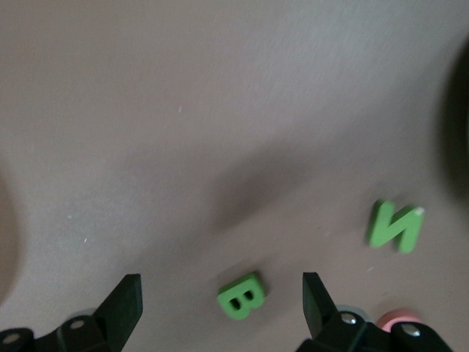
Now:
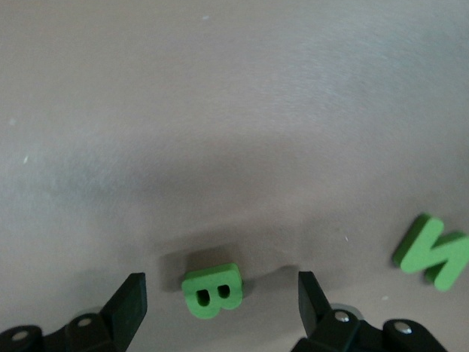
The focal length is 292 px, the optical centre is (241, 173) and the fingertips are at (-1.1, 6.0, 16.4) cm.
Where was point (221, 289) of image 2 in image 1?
[247, 294]
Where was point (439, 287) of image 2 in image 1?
[405, 250]
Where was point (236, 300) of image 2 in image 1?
[259, 300]
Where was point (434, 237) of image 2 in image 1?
[389, 216]
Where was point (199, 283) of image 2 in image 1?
[229, 294]
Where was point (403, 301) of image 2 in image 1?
[382, 268]
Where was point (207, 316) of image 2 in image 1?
[242, 317]
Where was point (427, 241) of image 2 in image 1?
[385, 221]
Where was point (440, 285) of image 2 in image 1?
[406, 248]
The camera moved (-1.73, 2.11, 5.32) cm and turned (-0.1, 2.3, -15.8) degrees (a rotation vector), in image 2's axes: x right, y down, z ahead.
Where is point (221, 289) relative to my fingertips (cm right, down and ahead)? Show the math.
Match in image 1: (247, 294)
Lens distortion: small
Without the rotation = (247, 294) rotated by (0.1, -2.3, 15.8) degrees = (202, 289)
Parallax in x = 202 - 221 = -19 px
Pixels from centre = 202 - 241 = -39 px
Depth = (focal length · move right - pixels from centre · move ahead) / parallax = (292 · (-1.73) - (-39) · 5.32) / (-19) = (-505.16 - (-207.48)) / (-19) = -297.68 / (-19) = 15.7 cm
Right of the camera = (x - centre x) · depth / focal length = (221 - 241) · 15.7 / 292 = -1.1 cm
Down from the camera = (y - centre y) · depth / focal length = (289 - 173) · 15.7 / 292 = 6.2 cm
From the fingertips = (right, down, depth) - fingertips = (-1.1, 6.2, 15.7) - (-1.1, 6.0, 16.4) = (0.0, 0.2, -0.7) cm
Between the fingers? yes
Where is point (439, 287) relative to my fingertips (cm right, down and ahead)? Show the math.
Match in image 1: (405, 250)
Lens distortion: small
Without the rotation = (405, 250) rotated by (0.1, -2.3, 15.8) degrees = (364, 287)
Parallax in x = 364 - 439 = -75 px
Pixels from centre = 364 - 241 = 123 px
Depth = (focal length · move right - pixels from centre · move ahead) / parallax = (292 · (-1.73) - 123 · 5.32) / (-75) = (-505.16 - 654.36) / (-75) = -1159.52 / (-75) = 15.5 cm
Right of the camera = (x - centre x) · depth / focal length = (439 - 241) · 15.5 / 292 = 10.5 cm
Down from the camera = (y - centre y) · depth / focal length = (287 - 173) · 15.5 / 292 = 6.1 cm
From the fingertips = (right, down, depth) - fingertips = (10.5, 6.1, 15.5) - (-1.1, 6.0, 16.4) = (11.6, 0.1, -0.9) cm
Between the fingers? no
